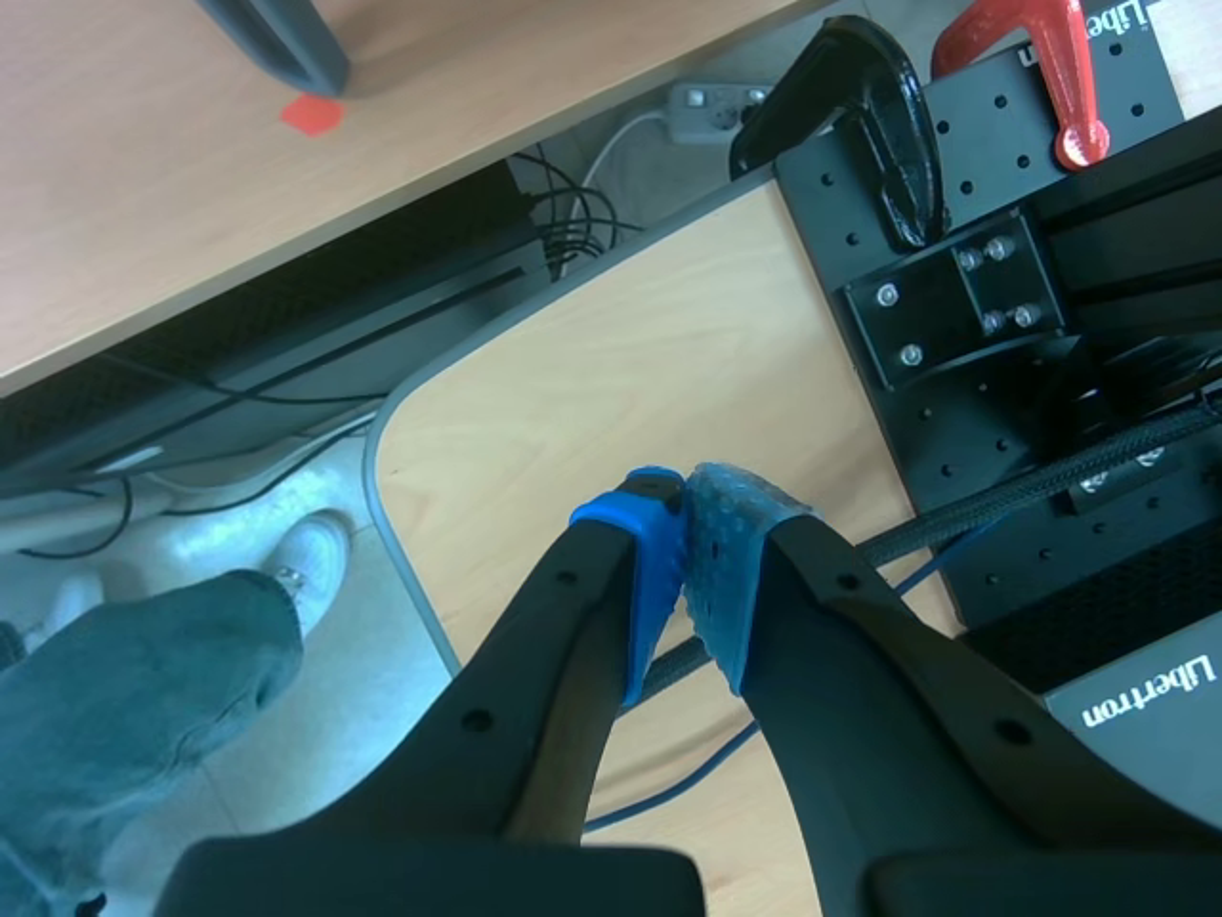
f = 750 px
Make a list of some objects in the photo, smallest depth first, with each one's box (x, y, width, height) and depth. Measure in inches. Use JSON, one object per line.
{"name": "gray Libertron box", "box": [1044, 613, 178, 214], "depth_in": 12.0}
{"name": "red clamp", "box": [932, 0, 177, 170], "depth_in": 13.1}
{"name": "black clamp", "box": [729, 15, 218, 233], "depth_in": 13.3}
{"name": "black metal mounting plate", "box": [842, 210, 223, 180], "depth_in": 13.3}
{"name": "red sticker", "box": [281, 94, 63, 44], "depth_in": 13.9}
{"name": "black metal mounting plate", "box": [775, 0, 447, 627], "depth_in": 14.3}
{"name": "white shoe", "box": [25, 569, 80, 84], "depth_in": 39.8}
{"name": "white power strip", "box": [666, 82, 107, 63], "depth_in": 40.5}
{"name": "white shoe", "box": [262, 512, 89, 126], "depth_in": 41.1}

